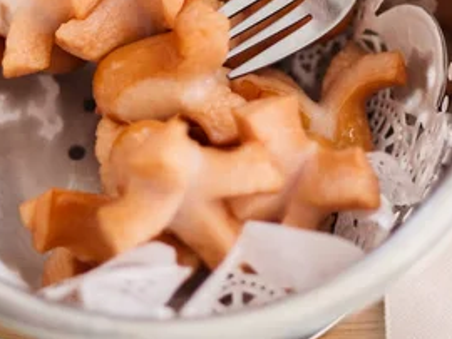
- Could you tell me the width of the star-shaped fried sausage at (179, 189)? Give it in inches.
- roughly 1.5in
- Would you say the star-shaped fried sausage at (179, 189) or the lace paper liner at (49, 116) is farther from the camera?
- The lace paper liner is further.
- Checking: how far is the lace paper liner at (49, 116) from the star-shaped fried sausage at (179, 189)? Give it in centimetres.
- They're about 6.5cm apart.
